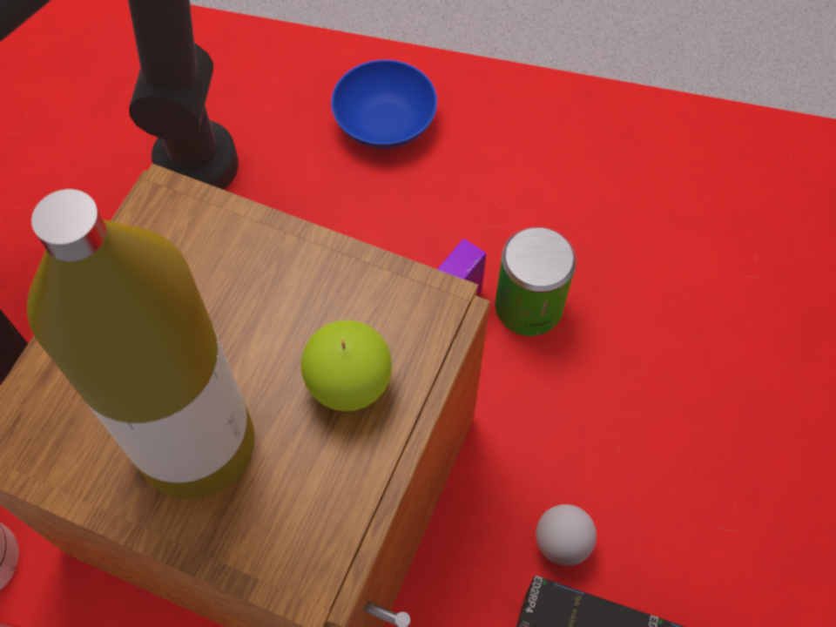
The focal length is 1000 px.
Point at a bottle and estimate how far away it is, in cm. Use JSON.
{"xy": [138, 347], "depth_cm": 51.6}
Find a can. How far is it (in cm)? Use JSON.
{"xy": [534, 280], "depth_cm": 97.9}
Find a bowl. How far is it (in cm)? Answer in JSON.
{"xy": [384, 104], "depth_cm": 120.9}
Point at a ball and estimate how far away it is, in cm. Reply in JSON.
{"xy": [566, 535], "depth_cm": 92.0}
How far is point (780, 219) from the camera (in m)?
1.140
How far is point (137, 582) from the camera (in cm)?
91.6
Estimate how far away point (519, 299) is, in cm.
100.3
